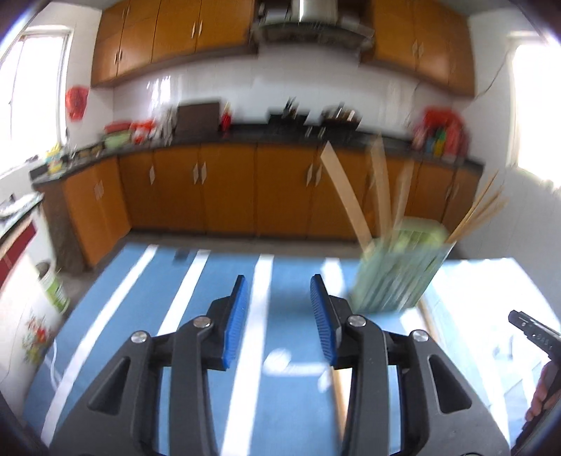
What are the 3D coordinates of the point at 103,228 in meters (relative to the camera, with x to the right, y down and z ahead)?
(-1.305, -0.004, 1.197)

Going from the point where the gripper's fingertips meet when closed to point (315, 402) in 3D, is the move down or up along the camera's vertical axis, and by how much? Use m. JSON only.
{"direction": "down", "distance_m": 0.166}

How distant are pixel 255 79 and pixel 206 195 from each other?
107.1 cm

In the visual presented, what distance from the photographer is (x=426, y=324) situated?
0.274m

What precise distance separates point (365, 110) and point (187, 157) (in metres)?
1.504

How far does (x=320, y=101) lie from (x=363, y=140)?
0.508 meters

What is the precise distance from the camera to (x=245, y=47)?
113.0cm

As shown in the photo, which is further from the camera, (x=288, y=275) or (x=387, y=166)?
(x=387, y=166)

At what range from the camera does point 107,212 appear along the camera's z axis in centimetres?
123.9

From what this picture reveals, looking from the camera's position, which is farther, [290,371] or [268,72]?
[268,72]

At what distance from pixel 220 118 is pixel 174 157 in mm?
596

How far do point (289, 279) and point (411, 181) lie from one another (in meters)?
1.373

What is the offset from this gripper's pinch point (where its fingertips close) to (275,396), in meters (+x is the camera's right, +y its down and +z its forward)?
(-0.005, 0.159, 0.064)

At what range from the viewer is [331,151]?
124.9 centimetres

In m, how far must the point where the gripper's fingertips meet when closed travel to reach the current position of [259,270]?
0.268

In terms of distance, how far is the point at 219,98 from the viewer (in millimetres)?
1569

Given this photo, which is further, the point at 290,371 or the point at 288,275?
the point at 288,275

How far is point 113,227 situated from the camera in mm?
1321

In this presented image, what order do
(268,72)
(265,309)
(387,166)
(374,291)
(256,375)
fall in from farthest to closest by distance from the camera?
(268,72), (387,166), (265,309), (374,291), (256,375)

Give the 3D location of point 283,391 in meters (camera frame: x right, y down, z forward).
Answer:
(0.005, 0.191, 0.201)

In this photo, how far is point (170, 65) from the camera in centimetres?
126.4

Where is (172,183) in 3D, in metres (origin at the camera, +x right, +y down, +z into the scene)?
(-0.764, -0.320, 1.374)

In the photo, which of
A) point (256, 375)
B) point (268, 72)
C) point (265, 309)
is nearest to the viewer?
point (256, 375)

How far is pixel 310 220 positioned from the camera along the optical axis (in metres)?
1.491

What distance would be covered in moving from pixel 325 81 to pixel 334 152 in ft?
2.608

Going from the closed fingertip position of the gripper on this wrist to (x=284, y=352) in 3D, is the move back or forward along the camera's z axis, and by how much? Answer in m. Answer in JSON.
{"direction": "forward", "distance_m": 0.120}

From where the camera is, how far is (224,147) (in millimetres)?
1251
